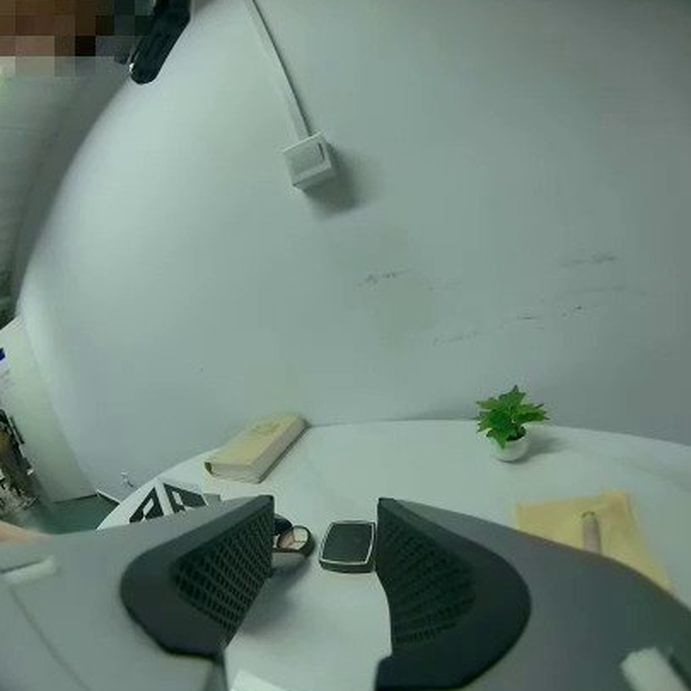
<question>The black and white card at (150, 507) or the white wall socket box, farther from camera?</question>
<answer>the white wall socket box</answer>
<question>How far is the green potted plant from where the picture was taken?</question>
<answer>about 0.333 metres</answer>
